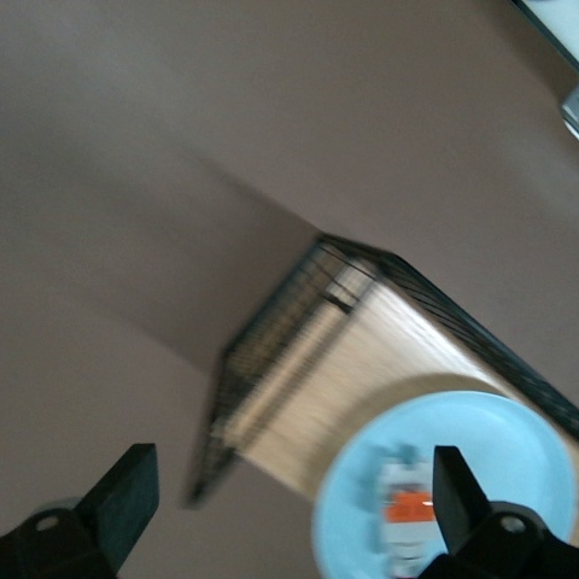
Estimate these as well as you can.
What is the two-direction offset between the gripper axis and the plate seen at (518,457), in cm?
14.2 cm to the right, 6.3 cm down
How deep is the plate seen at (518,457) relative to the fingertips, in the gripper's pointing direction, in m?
0.149 m
